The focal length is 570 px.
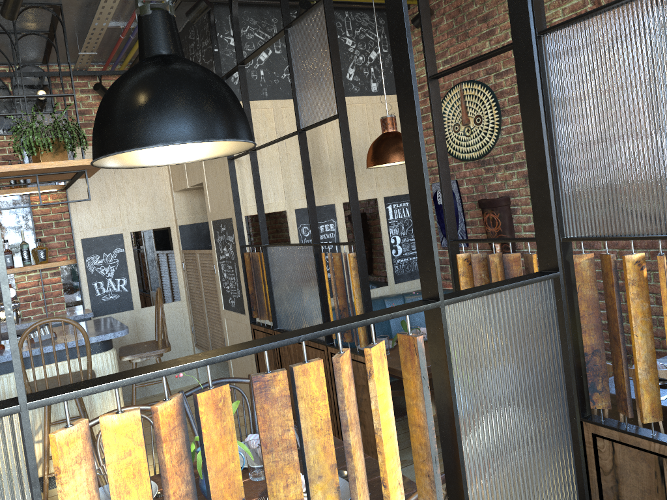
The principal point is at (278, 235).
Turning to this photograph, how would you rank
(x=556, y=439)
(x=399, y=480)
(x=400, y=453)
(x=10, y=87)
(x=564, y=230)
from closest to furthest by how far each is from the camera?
(x=399, y=480) < (x=556, y=439) < (x=564, y=230) < (x=400, y=453) < (x=10, y=87)

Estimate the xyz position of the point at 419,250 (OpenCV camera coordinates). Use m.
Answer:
(0.27, 0.03, 1.11)

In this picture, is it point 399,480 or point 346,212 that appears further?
point 346,212

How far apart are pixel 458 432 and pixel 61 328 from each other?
12.9ft

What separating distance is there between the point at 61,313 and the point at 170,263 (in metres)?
1.14

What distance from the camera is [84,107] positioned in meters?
5.54

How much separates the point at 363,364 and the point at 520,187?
200 centimetres

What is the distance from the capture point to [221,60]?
4374mm

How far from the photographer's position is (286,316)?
3869mm

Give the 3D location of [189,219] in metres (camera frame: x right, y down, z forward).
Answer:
(-0.92, -0.17, 5.87)

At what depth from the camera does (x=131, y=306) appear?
18.7 feet

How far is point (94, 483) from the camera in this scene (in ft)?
2.74

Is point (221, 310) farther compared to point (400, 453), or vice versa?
point (221, 310)

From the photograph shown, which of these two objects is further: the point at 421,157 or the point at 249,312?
the point at 249,312

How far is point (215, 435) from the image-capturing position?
2.96 feet

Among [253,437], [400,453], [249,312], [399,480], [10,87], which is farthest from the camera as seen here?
[10,87]

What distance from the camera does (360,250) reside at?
2.95m

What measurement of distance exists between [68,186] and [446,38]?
3446 mm

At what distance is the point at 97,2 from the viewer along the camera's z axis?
4.16 meters

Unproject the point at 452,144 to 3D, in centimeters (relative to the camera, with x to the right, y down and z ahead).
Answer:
(140, -73, 463)

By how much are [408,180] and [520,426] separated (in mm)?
563

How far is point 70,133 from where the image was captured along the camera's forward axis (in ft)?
12.3

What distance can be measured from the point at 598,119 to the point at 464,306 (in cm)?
96
